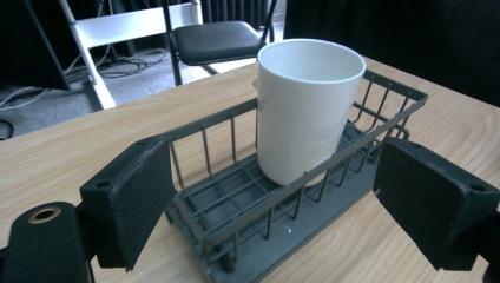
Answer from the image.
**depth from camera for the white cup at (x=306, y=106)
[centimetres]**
15.9 cm.

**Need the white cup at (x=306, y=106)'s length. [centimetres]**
11.7 cm.

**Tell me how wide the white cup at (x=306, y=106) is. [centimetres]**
6.4 cm.

